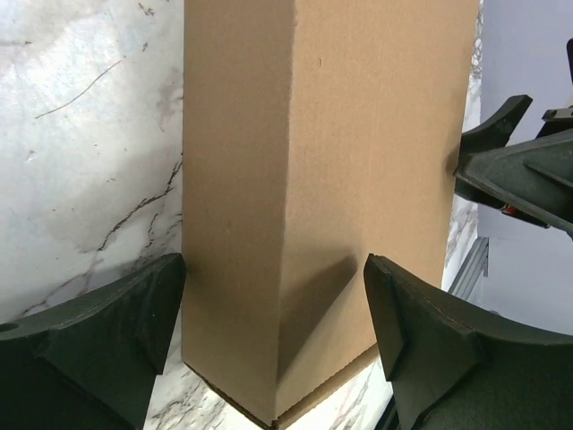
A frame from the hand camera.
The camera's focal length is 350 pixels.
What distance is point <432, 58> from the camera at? Approximately 18.6 cm.
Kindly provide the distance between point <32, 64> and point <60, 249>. Approximately 6.0 cm.
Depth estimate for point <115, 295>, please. Approximately 9.7 cm.
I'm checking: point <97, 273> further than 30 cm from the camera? No.
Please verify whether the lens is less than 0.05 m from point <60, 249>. No.
